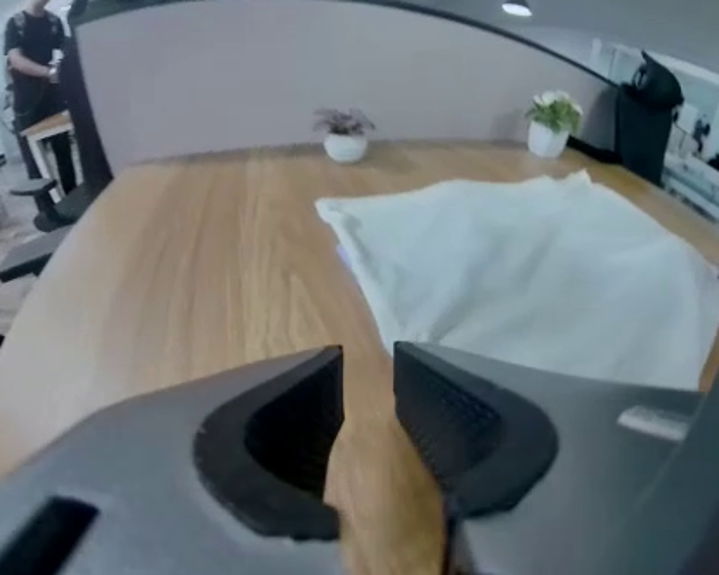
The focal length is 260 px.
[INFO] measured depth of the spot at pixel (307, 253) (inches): 8.6
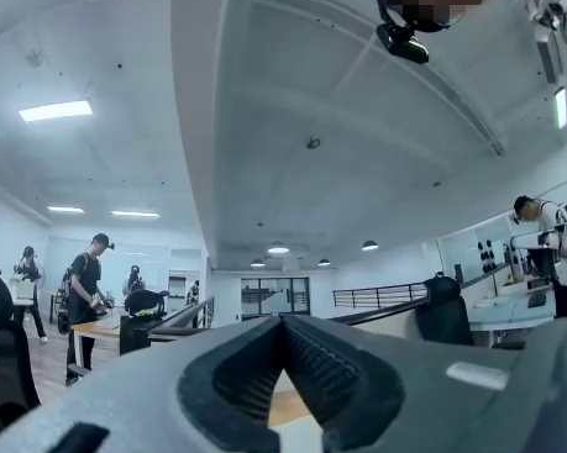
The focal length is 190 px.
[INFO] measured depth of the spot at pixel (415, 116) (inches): 98.5
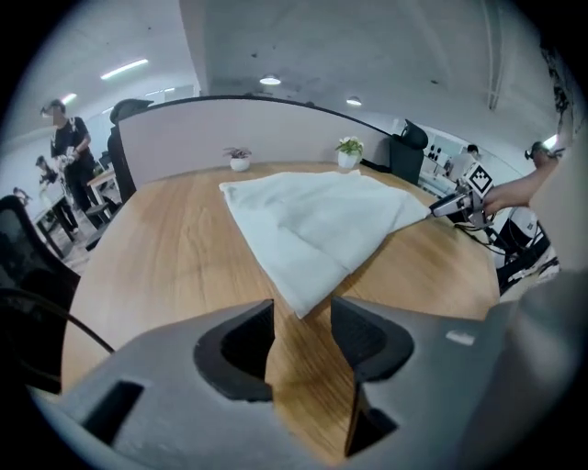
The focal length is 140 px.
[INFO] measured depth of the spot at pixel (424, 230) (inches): 10.0
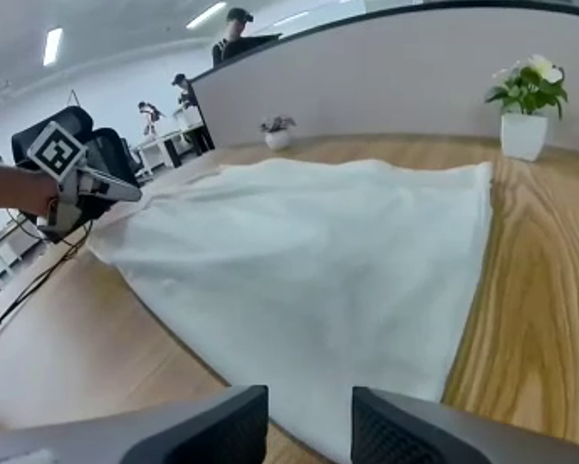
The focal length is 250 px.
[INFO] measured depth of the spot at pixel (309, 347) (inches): 5.3
